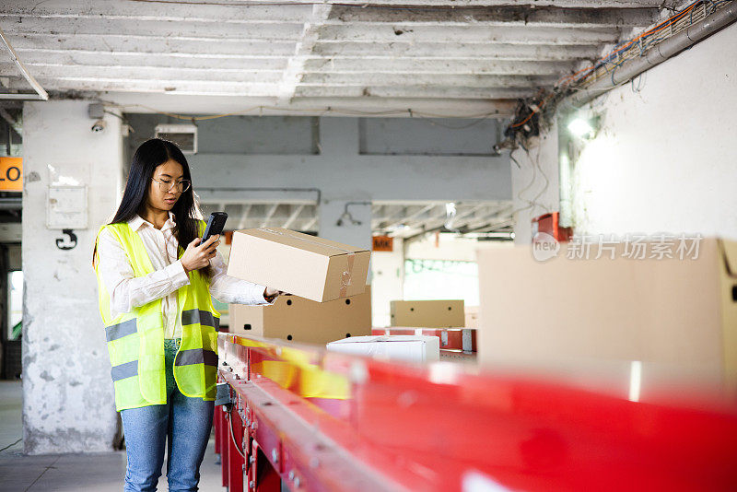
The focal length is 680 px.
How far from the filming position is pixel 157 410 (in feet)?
6.64

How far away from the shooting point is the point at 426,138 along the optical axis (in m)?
7.13

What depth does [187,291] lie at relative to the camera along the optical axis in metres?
2.16

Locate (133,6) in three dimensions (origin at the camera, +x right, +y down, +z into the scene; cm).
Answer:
(-137, -139, 396)

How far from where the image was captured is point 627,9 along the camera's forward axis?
4.30 metres

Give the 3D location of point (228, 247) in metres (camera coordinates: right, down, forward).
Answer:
(-2.72, 0.03, 13.14)

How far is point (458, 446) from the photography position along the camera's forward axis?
1081mm

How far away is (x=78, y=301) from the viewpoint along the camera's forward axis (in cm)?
550

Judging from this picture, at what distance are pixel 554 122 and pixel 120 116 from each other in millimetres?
3648

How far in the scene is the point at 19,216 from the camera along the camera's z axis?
41.6 ft

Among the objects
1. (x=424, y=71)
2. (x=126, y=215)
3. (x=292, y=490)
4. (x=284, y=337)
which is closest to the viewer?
(x=292, y=490)

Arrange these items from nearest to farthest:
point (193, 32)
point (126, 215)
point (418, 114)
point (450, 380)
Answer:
1. point (450, 380)
2. point (126, 215)
3. point (193, 32)
4. point (418, 114)

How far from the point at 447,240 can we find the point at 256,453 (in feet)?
56.3

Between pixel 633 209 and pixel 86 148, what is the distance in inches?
169

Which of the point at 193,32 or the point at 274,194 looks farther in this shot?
the point at 274,194

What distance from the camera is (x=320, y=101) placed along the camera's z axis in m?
5.95

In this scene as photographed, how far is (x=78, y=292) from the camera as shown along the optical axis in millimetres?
5504

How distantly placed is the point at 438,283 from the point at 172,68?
1519 cm

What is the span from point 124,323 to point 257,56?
9.88 feet

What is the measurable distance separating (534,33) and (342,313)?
252 cm

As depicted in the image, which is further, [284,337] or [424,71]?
[424,71]

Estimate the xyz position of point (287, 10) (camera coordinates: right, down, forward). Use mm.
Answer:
(-483, -1411, 4062)

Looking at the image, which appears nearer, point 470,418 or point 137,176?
point 470,418
